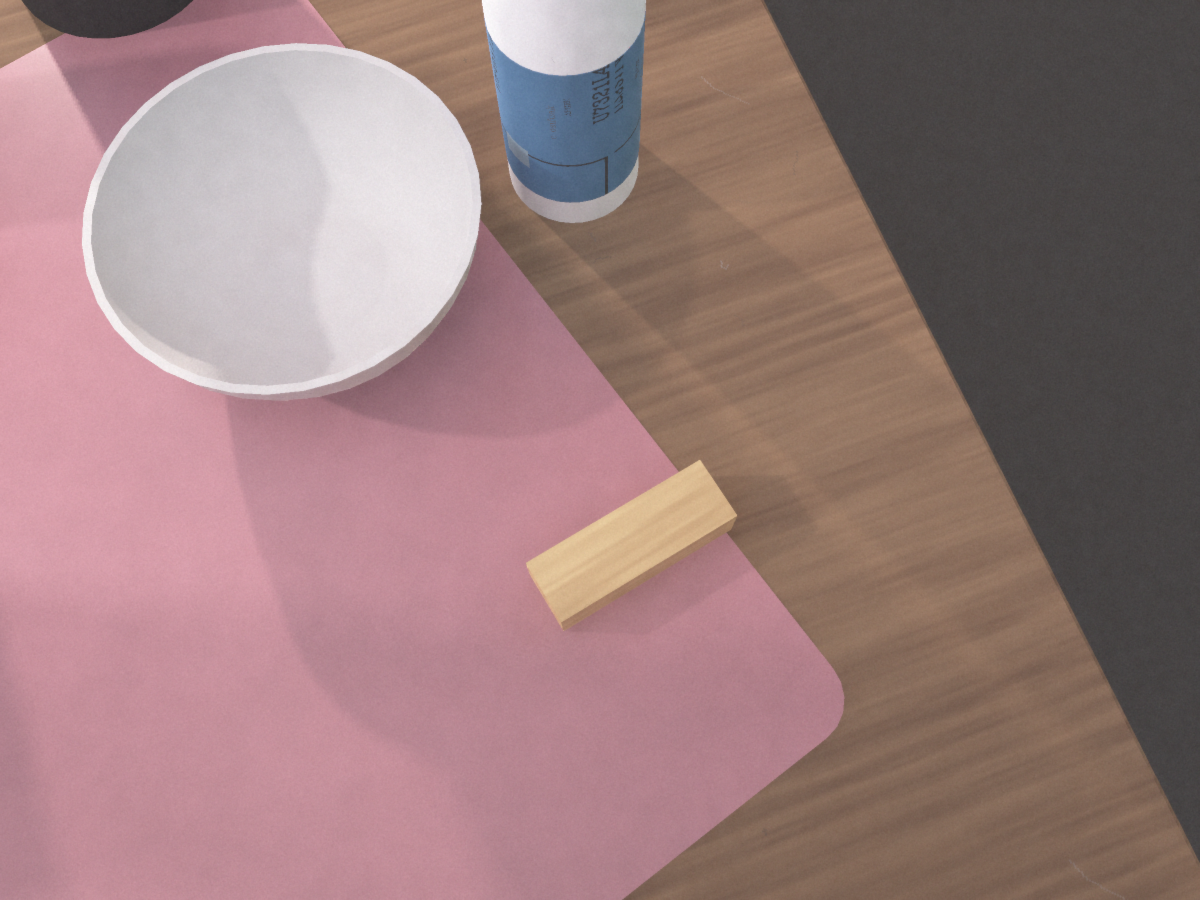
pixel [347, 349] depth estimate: 15 in
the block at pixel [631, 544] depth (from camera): 14 in
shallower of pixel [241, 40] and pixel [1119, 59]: pixel [241, 40]
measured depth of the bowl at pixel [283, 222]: 16 in
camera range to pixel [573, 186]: 15 in
